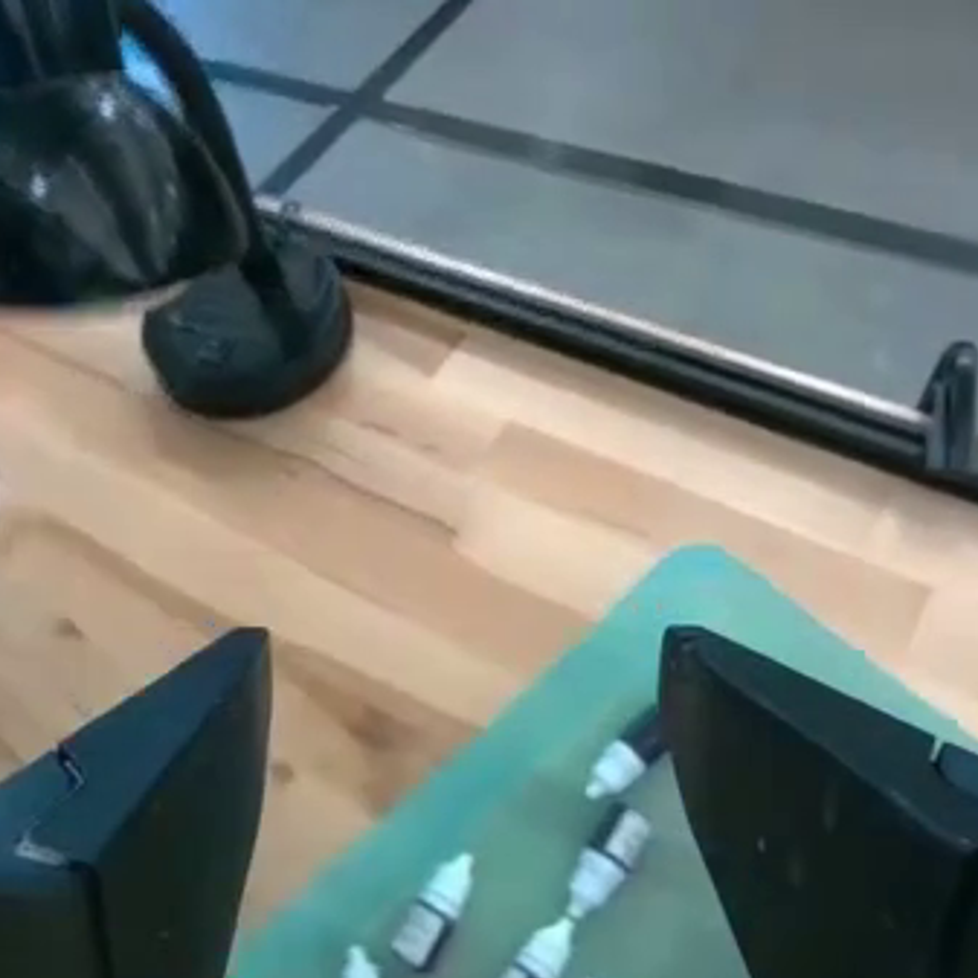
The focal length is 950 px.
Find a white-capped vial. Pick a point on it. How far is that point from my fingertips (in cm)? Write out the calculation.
Where the fingertips would meet: pixel (487, 677), depth ≈ 10.9 cm
White-capped vial: pixel (436, 909), depth ≈ 38.2 cm
Ahead = object depth − fingertip depth = 38.2 − 10.9 = 27.3 cm
Right of the fingertips ≈ 0.6 cm
Down from the fingertips ≈ 14.1 cm
Distance = √(ahead² + right² + down²) = √(27.3² + 0.6² + 14.1²) = 30.7 cm
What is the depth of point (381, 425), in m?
0.541
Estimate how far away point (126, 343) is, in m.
0.615
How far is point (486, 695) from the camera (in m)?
0.441
